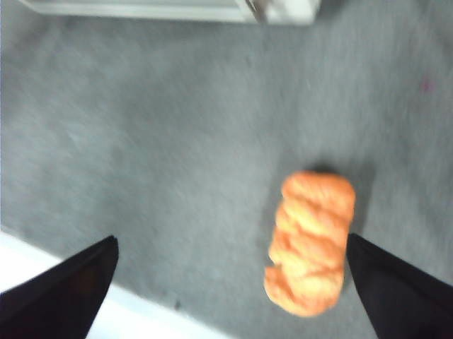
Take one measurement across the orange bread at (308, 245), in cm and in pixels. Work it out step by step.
Physical size ≈ 10.7 cm
Edges: (298, 315), (320, 173)
Size in the image = sqrt((320 - 298)^2 + (315 - 173)^2) = 144 px
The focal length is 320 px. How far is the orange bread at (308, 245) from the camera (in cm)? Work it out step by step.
Distance = focal length * physical size / size in the image = 320 * 10.7 / 144 = 23.8 cm
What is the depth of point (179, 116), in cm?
33.9
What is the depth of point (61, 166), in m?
0.391
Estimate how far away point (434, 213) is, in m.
0.244
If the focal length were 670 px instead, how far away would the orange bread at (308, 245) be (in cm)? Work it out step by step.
Distance = focal length * physical size / size in the image = 670 * 10.7 / 144 = 49.8 cm
